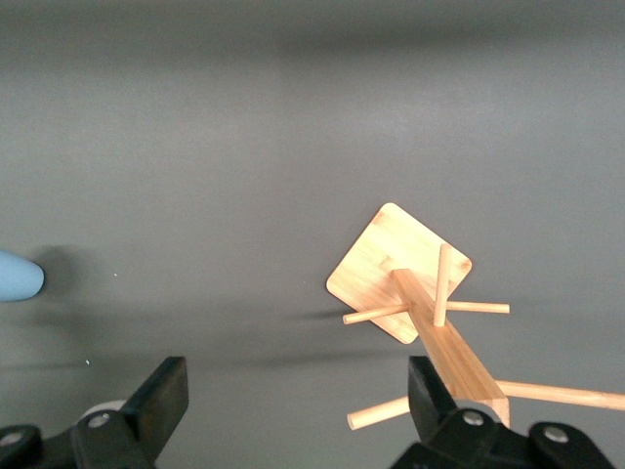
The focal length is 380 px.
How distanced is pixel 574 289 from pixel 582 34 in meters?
0.36

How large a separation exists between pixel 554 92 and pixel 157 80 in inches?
22.02

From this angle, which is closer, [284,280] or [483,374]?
[483,374]

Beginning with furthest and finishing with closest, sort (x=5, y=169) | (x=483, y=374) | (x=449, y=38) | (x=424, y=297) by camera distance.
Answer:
(x=5, y=169), (x=449, y=38), (x=424, y=297), (x=483, y=374)

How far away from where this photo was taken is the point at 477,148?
0.53 metres

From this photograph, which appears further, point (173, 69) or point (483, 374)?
point (173, 69)

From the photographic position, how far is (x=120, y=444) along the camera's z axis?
92mm

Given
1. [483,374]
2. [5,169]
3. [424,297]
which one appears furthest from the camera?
[5,169]

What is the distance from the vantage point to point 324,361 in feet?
1.93

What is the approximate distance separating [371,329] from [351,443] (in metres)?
0.20

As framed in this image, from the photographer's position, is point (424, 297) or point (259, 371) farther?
point (259, 371)

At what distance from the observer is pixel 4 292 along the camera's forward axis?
498mm

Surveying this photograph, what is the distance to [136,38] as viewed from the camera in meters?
0.53

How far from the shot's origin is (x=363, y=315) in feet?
1.33

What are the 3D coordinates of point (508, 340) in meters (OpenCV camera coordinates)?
(0.294, 0.159, 0.571)

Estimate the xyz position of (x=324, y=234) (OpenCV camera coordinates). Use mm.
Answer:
(14, -1, 561)

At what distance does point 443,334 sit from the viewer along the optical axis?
0.33 meters

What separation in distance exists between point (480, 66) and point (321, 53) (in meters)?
0.22

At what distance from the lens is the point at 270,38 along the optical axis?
526 millimetres

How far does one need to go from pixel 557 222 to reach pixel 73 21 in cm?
75.2

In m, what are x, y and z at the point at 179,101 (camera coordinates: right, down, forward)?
(-0.196, -0.194, 0.542)

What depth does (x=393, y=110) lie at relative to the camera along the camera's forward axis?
20.94 inches

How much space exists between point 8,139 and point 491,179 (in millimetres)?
716
